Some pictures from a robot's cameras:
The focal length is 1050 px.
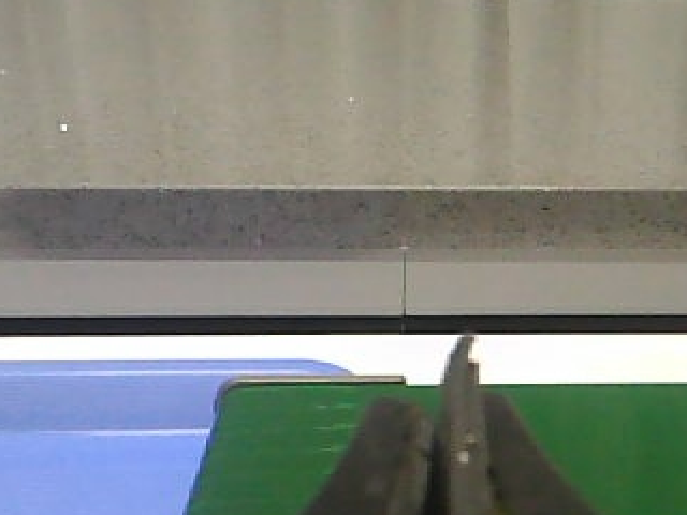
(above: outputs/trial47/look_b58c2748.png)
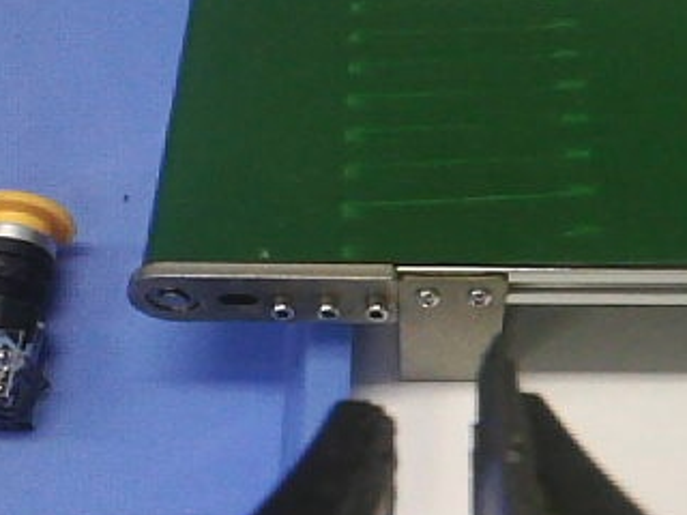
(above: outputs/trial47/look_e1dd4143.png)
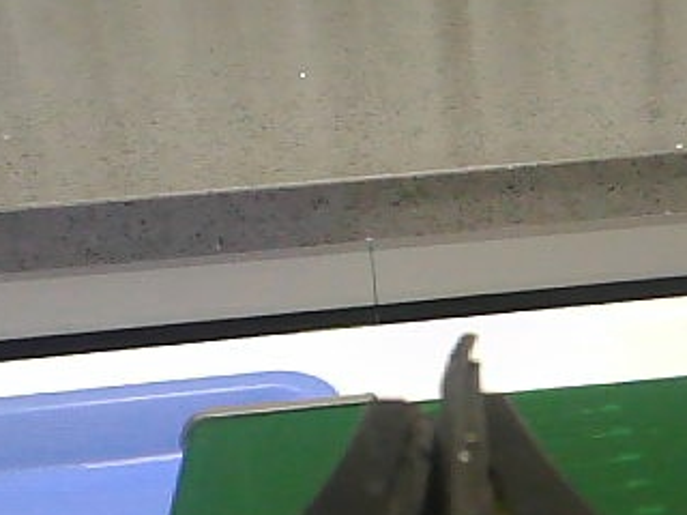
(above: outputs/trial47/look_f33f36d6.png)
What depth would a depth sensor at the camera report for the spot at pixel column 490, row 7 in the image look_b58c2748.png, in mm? 1119 millimetres
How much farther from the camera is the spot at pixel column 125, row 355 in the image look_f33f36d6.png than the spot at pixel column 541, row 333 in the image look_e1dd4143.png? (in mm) 242 millimetres
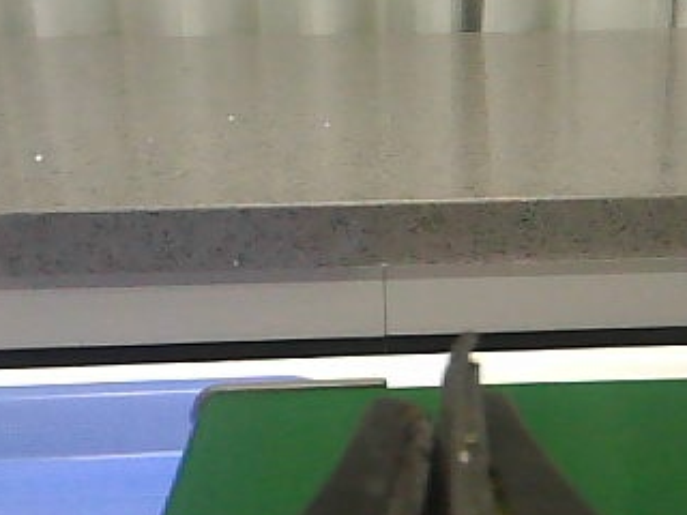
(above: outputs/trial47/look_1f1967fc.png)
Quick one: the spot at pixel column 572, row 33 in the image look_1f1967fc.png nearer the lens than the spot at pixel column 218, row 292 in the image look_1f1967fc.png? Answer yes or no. no
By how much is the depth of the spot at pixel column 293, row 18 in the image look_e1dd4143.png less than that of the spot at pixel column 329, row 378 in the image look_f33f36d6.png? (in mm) 201 millimetres
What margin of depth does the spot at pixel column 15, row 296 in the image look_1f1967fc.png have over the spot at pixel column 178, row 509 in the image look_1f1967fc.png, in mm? 246 millimetres
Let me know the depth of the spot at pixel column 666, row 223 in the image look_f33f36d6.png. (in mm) 590 millimetres
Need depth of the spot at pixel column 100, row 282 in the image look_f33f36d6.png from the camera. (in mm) 607 millimetres
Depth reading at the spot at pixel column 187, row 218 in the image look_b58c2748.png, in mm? 610 millimetres
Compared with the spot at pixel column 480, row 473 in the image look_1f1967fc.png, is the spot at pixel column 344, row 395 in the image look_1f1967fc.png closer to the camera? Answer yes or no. no
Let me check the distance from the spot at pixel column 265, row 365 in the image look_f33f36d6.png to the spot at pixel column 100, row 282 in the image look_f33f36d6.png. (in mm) 104 millimetres
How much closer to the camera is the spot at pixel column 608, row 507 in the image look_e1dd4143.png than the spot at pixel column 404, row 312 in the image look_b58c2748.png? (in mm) 545 millimetres
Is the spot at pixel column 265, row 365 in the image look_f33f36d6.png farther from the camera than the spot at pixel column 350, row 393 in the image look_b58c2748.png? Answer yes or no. yes
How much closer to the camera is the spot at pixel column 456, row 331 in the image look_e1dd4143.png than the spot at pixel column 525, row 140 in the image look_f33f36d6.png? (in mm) 263 millimetres
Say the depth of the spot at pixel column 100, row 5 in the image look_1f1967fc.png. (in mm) 1179 millimetres
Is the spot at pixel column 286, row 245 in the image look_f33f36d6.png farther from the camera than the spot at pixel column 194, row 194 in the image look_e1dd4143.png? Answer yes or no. yes
